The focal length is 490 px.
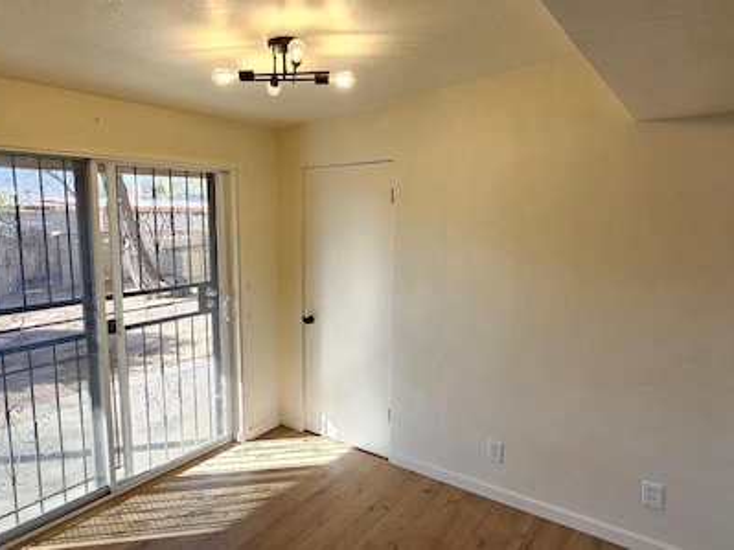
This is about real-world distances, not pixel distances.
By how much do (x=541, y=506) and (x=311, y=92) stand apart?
98.0 inches

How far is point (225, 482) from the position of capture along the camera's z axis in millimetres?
2902

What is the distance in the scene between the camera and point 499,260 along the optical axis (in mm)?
2599

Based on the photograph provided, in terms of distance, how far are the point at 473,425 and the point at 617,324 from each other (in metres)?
0.95

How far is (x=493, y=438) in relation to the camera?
2734mm

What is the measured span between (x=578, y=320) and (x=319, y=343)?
176 cm

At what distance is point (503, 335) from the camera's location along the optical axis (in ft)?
8.62

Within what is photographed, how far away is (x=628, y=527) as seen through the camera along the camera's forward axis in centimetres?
239

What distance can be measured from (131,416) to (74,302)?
31.3 inches

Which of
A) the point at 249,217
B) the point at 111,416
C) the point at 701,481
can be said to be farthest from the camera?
the point at 249,217

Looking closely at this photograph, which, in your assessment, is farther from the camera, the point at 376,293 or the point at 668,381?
the point at 376,293

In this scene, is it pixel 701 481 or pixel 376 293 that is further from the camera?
pixel 376 293

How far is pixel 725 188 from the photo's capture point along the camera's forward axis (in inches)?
80.6

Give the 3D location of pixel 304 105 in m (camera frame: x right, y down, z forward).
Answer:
(-0.38, -1.00, 2.84)

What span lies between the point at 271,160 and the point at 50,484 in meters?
2.40

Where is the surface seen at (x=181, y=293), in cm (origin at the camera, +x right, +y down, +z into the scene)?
(-120, 12, 304)

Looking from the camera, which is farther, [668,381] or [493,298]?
[493,298]

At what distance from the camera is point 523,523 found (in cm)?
257

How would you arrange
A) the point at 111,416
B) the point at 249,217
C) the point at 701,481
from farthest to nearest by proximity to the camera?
1. the point at 249,217
2. the point at 111,416
3. the point at 701,481

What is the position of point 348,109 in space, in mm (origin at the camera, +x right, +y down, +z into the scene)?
(-124, -1018, 2992)

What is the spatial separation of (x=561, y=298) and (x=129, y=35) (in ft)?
7.16

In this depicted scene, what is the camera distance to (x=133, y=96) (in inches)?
98.2

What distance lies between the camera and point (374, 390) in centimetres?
325
